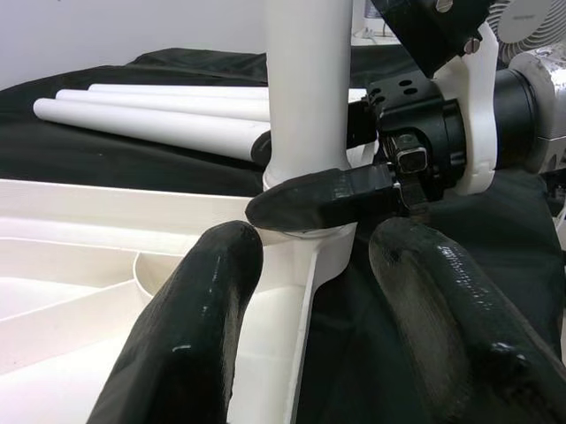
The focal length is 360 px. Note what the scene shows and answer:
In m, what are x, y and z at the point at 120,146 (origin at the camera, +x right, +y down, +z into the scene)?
(-0.165, -0.064, 0.365)

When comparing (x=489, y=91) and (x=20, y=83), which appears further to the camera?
(x=20, y=83)

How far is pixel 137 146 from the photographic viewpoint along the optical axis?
14.30 inches

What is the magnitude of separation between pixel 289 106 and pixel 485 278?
10.5 centimetres

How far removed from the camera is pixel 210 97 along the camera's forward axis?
0.374 metres

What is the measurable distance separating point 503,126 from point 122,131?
339 millimetres

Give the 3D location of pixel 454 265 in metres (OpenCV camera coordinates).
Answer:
(0.031, 0.010, 0.067)

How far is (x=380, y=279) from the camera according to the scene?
3.81 inches

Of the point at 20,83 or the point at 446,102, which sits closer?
the point at 446,102

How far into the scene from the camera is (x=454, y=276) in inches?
2.55

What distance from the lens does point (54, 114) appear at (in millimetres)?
387

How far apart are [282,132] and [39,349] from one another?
0.558 ft

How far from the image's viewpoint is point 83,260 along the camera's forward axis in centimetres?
22.1

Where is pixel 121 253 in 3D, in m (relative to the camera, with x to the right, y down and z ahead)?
(-0.097, 0.026, 0.214)

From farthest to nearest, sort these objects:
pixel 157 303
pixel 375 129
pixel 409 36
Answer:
pixel 375 129 > pixel 409 36 > pixel 157 303

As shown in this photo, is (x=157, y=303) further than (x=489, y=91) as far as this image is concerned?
No

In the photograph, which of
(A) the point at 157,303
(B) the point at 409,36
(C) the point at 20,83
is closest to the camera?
(A) the point at 157,303

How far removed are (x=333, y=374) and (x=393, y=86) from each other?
0.461 feet

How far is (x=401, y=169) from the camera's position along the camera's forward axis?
15.2 centimetres

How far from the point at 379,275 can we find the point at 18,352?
0.624ft

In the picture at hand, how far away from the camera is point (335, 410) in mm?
159

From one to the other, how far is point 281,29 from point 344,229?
93mm

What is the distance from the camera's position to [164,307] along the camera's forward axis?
0.061 m
